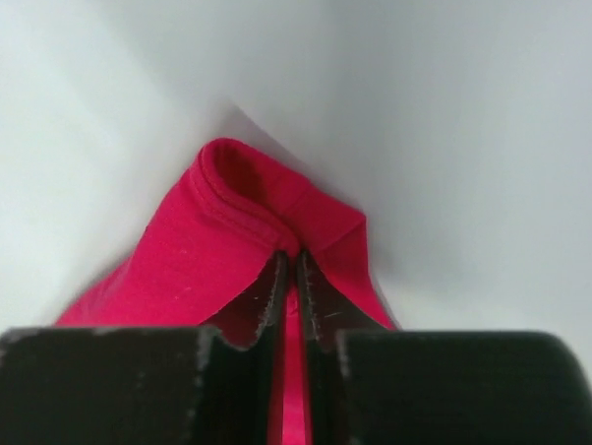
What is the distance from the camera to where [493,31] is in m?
0.109

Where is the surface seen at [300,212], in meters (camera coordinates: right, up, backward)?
(0.002, 0.004, -0.160)

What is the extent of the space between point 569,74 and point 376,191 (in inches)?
2.69

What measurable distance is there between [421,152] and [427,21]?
0.041 metres

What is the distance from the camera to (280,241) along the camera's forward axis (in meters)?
0.161

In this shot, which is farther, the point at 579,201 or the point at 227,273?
the point at 227,273

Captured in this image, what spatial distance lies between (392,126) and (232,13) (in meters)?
0.069

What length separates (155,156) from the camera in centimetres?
18.0

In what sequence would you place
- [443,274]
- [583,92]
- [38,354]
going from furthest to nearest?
[443,274] > [583,92] > [38,354]

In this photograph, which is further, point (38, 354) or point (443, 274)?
point (443, 274)

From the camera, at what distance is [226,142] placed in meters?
0.150

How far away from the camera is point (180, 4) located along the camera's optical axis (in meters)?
0.139

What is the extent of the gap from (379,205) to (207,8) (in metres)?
0.096

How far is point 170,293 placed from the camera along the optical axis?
18.8cm

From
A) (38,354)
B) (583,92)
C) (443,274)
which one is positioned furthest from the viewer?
(443,274)

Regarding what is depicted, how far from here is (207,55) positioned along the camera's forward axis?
14.4cm

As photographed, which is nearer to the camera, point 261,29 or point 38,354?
point 38,354

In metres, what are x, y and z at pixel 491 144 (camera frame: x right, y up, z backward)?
(0.064, 0.026, -0.124)

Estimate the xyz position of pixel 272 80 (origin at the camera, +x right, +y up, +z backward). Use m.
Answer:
(-0.008, 0.052, -0.139)

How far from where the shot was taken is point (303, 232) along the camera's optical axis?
0.529 ft

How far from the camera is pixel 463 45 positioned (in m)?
0.113

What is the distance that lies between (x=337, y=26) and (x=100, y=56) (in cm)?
10.7

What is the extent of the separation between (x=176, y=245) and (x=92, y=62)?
0.291 feet
